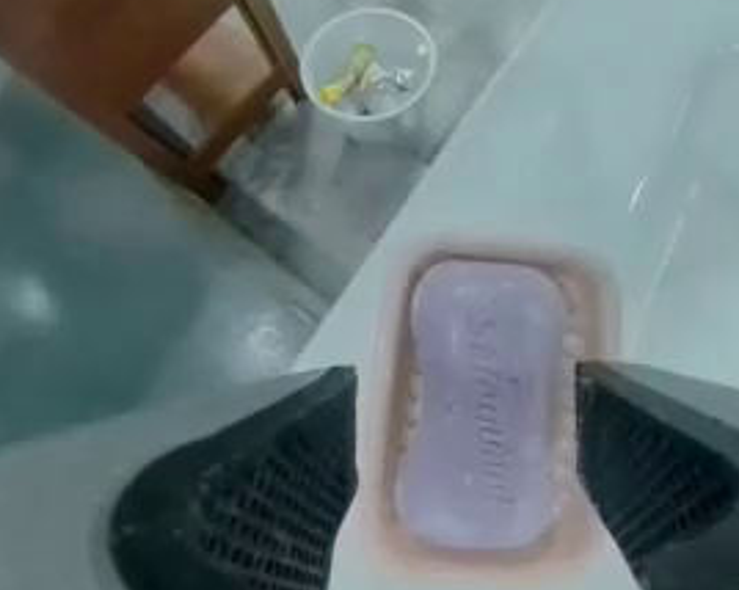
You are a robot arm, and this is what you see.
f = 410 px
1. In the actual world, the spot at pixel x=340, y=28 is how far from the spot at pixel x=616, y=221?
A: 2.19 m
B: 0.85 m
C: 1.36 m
B
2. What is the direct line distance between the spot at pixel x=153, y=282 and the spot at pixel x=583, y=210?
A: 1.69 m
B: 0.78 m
B
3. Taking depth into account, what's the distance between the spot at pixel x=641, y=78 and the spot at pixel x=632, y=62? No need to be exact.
0.01 m
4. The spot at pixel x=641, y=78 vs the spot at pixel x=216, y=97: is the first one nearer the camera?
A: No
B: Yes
B
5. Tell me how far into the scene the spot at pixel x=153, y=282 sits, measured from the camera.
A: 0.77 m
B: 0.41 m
A
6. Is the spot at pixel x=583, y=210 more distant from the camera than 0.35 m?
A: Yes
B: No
B
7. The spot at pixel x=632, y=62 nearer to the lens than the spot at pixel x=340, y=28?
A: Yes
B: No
A
